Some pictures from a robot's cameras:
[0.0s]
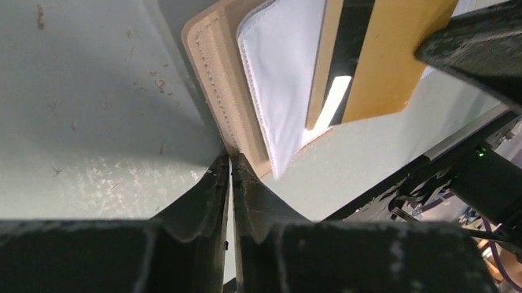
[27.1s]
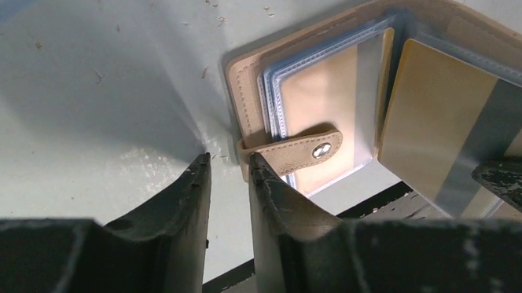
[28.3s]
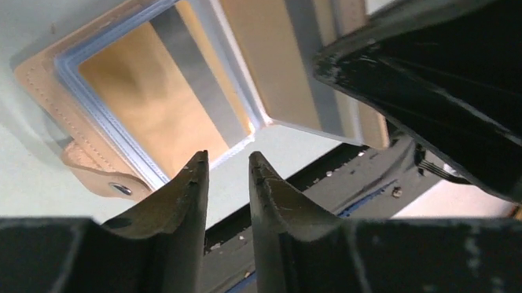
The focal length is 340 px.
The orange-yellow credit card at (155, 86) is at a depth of 15.7 centimetres.
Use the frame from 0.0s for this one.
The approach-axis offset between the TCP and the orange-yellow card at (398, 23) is 3.1 centimetres.
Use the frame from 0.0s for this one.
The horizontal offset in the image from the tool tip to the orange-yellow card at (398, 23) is 6.7 centimetres to the right.
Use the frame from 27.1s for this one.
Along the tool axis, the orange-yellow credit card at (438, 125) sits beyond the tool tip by 0.8 centimetres.
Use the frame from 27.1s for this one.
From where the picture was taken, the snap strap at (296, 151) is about 15.4 centimetres away.
